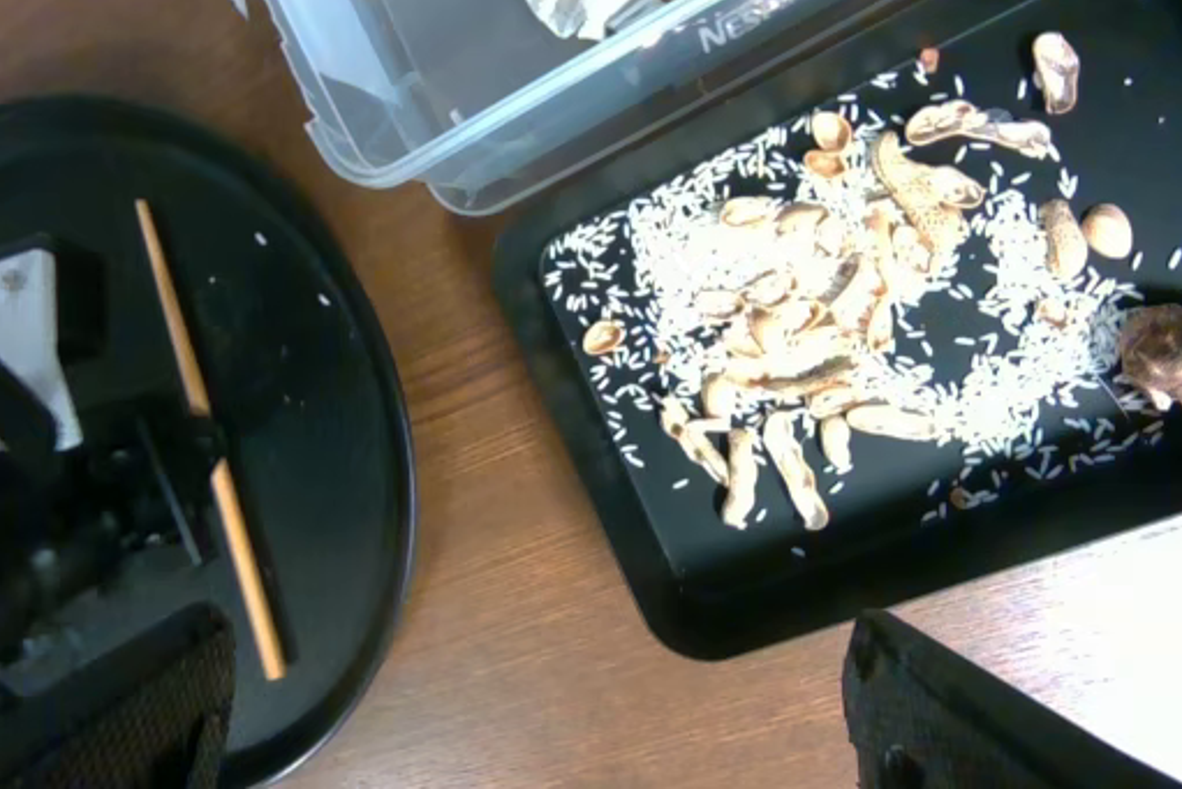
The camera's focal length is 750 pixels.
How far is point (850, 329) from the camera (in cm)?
29.0
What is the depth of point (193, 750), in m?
0.085
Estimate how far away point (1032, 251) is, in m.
0.274
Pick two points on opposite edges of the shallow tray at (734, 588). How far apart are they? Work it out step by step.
True span ≈ 20.0 cm
Edge pixels: (805, 60), (1033, 556)
Span in pixels = √((1033 - 805)² + (556 - 60)²) = 546 px
